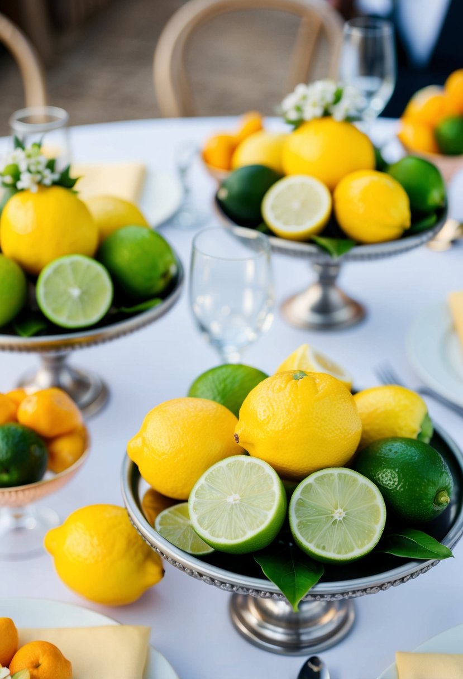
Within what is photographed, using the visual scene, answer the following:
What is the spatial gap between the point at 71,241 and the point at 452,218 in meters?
0.73

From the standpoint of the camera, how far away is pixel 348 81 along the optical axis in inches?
56.9

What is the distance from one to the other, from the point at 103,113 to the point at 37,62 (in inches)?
86.0

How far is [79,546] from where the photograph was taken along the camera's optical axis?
23.9 inches

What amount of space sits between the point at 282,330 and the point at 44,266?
14.4 inches

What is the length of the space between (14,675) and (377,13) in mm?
3293

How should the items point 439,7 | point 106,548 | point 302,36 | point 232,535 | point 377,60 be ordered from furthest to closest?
point 439,7
point 302,36
point 377,60
point 106,548
point 232,535

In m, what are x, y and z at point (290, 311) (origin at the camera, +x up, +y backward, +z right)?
(0.04, -1.08, 0.09)

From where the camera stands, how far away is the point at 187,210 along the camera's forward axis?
126 centimetres

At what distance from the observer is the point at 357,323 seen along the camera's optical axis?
1.06m

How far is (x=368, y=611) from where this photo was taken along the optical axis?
2.10ft

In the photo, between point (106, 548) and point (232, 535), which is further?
point (106, 548)

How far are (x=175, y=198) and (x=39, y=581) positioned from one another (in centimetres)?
77

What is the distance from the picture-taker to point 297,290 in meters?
1.15

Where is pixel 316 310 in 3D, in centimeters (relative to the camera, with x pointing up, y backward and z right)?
(4, -106, 12)

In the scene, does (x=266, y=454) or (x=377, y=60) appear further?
(x=377, y=60)

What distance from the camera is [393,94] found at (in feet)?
8.60

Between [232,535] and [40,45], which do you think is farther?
[40,45]

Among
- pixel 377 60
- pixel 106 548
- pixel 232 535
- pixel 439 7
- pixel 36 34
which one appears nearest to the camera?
pixel 232 535

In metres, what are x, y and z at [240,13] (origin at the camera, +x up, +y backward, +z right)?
(2.48, -5.52, 0.07)

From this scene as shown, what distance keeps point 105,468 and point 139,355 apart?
0.23 m

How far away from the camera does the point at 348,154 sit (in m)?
0.97

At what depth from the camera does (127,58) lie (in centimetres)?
458
